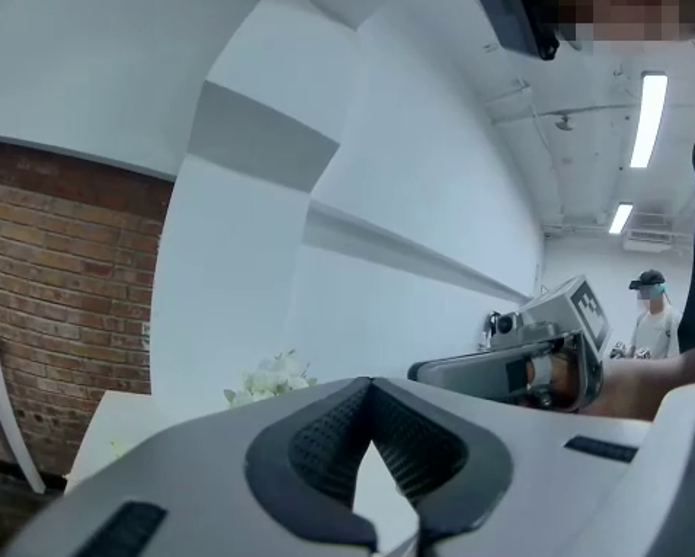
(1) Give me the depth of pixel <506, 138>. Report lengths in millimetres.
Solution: 1671mm.
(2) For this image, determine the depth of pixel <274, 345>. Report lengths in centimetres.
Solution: 66.7cm.
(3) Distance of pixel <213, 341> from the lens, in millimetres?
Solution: 563mm.
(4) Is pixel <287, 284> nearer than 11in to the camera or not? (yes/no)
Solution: No.
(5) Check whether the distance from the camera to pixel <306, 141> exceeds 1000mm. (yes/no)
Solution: No.
